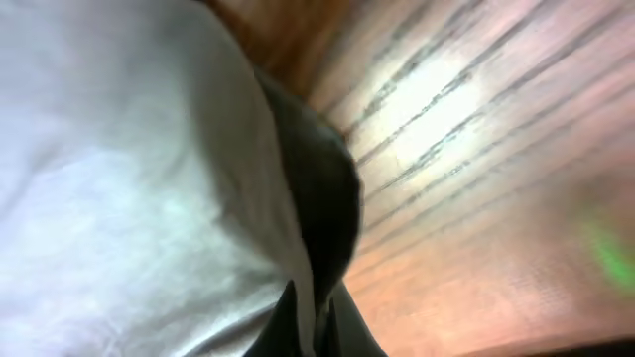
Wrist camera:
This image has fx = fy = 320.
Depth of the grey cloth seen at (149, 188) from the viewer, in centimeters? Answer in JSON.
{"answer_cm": 10.0}
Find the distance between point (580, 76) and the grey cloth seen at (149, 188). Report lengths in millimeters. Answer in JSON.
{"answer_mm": 116}
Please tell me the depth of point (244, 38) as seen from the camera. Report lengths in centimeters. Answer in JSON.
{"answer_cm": 6.9}
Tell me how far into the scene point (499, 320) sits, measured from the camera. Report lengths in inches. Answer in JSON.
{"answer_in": 6.0}
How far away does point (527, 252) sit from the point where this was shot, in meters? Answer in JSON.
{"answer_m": 0.114}
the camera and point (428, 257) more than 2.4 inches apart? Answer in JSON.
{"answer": true}
